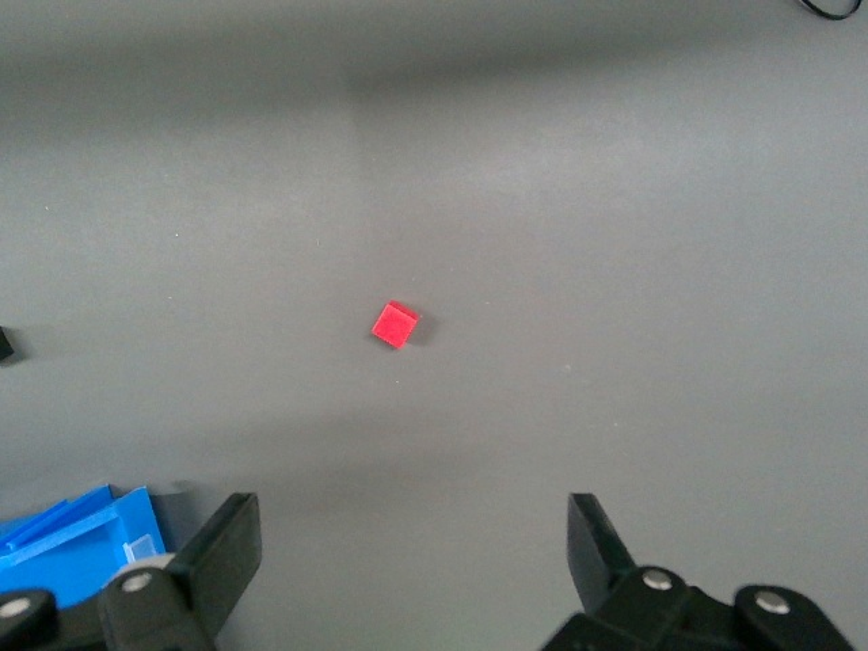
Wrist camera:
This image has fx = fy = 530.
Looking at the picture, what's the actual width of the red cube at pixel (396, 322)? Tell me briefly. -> I'd say 0.037 m.
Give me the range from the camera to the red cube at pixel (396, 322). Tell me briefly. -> It's roughly 0.549 m from the lens.
